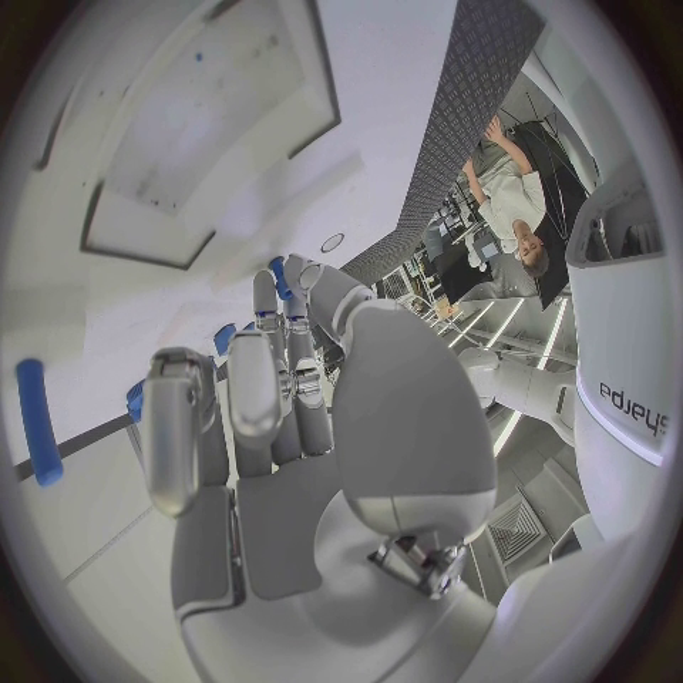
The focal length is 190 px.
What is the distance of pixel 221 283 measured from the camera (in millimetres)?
108

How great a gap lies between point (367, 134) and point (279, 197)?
50 millimetres

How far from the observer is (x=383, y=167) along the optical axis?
0.335 ft

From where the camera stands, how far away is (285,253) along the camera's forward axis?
123 mm

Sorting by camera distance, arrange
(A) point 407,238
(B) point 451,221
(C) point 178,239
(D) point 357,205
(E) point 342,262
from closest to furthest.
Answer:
1. (C) point 178,239
2. (D) point 357,205
3. (E) point 342,262
4. (A) point 407,238
5. (B) point 451,221

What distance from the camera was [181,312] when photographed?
102 millimetres

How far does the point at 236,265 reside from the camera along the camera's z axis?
0.103 metres

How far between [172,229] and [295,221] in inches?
2.79

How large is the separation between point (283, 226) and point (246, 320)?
4.49 inches

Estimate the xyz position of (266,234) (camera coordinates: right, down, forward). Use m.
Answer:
(-0.037, -0.047, 0.095)

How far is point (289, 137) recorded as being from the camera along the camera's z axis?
0.132 ft

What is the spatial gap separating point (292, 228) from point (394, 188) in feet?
0.308

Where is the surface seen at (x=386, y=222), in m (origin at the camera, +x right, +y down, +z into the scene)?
(0.057, -0.105, 0.193)

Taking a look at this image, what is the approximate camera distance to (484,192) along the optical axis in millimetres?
895

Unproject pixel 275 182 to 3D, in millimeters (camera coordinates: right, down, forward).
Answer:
(-25, -53, 68)

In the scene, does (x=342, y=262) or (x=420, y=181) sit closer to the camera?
(x=420, y=181)

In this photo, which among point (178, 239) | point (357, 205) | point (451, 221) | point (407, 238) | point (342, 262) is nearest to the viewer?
point (178, 239)

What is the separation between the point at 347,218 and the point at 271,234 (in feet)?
0.215

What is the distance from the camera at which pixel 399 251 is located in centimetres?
37.5

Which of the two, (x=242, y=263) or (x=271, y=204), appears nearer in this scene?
(x=271, y=204)

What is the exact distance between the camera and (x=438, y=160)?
0.413 ft

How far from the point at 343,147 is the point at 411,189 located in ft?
0.384

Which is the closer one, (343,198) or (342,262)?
(343,198)
